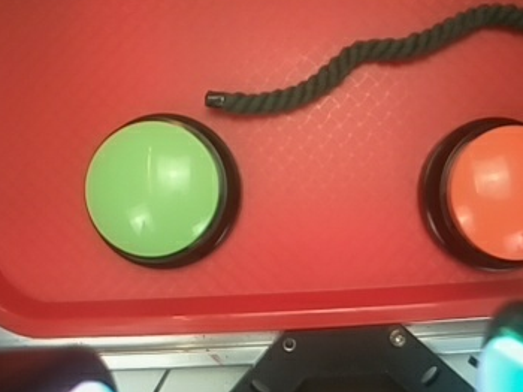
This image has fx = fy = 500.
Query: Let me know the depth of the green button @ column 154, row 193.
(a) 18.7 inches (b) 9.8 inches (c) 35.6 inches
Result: (b) 9.8 inches
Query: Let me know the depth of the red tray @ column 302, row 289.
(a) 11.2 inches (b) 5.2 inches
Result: (a) 11.2 inches
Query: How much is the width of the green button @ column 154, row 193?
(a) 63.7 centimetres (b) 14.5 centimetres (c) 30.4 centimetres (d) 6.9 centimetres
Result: (d) 6.9 centimetres
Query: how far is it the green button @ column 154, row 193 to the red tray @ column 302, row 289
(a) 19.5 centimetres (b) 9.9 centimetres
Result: (b) 9.9 centimetres
